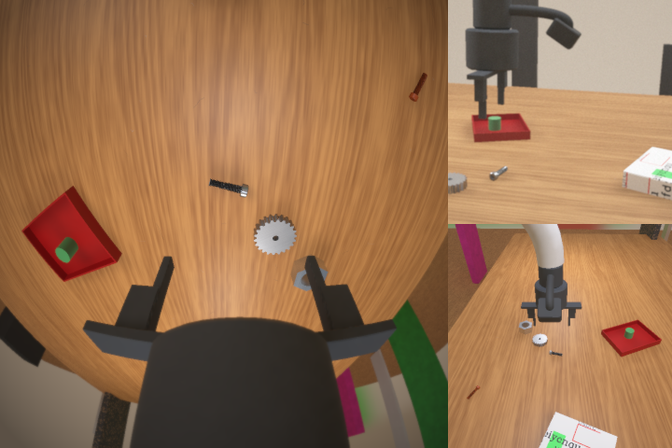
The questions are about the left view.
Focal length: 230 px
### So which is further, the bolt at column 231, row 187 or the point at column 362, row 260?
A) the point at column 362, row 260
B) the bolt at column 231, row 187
A

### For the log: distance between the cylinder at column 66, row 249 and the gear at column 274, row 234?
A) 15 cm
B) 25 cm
B

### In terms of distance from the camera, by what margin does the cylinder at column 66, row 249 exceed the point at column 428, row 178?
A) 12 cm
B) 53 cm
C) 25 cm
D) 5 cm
D

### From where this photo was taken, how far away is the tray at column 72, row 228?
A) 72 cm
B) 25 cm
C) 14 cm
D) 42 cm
B

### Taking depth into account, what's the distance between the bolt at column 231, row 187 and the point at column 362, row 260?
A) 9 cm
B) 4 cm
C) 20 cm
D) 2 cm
C

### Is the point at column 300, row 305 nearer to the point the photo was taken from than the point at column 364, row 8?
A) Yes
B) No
B

